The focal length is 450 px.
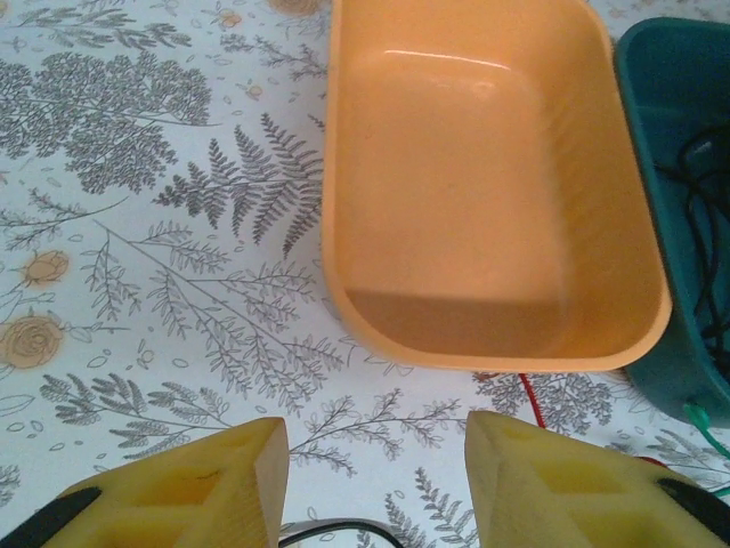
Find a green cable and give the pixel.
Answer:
(710, 432)

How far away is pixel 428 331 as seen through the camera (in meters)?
0.244

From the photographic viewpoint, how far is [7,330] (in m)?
0.217

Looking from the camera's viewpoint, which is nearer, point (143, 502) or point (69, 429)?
point (143, 502)

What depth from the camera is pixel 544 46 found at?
0.291 metres

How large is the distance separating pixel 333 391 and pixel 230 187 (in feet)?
0.434

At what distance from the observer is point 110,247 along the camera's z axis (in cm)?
23.9

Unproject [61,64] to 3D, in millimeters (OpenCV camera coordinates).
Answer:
(-194, -132, 277)

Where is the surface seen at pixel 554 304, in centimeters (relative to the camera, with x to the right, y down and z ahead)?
(10.9, 1.7, 25.9)

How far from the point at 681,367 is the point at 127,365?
0.263m

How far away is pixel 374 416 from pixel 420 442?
0.027 metres

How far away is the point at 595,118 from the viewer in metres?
0.257

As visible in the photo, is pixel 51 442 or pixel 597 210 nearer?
pixel 51 442

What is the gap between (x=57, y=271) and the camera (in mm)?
231

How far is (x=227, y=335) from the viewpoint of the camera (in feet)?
0.760

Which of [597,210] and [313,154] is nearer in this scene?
[597,210]

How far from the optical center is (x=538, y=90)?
30.9cm

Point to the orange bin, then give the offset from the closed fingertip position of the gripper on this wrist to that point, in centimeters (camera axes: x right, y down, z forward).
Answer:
(491,194), offset (7.6, -8.5, 18.8)

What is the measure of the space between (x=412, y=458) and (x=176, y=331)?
137mm
